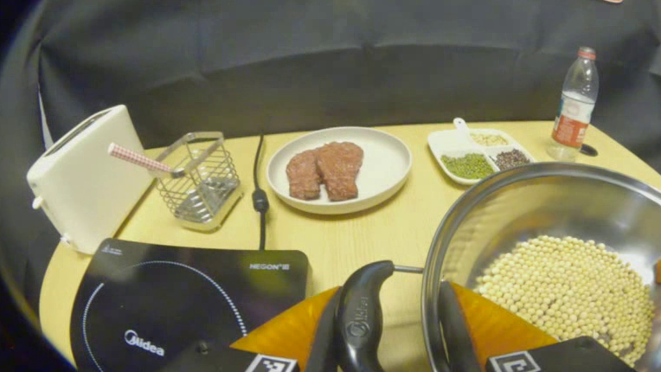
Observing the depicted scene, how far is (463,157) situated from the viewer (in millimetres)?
399

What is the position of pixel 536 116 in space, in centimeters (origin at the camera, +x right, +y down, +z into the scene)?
(47.4, -18.3, 49.2)

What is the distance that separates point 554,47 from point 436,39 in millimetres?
285

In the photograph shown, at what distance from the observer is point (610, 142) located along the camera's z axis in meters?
0.38

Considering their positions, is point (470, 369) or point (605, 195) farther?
point (605, 195)

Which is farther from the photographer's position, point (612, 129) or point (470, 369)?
point (612, 129)

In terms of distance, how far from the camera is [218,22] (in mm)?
424

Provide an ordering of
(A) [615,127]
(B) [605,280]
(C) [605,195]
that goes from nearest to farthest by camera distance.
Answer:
(B) [605,280] → (C) [605,195] → (A) [615,127]

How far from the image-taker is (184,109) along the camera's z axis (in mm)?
549

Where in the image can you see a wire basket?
(202, 177)

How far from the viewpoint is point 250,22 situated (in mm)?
428

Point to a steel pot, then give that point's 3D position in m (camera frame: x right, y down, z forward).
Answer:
[613,207], at (0.264, 0.031, 0.157)

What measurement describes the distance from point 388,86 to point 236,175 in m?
0.34

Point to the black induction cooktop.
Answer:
(180,303)

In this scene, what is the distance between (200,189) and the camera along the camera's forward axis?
329 millimetres

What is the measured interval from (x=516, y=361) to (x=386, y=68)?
0.53 metres

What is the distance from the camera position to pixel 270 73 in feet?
1.63

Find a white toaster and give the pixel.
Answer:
(81,186)

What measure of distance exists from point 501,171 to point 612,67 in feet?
2.19

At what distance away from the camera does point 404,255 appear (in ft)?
0.95

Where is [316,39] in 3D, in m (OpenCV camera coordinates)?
(-0.040, -0.306, 0.449)
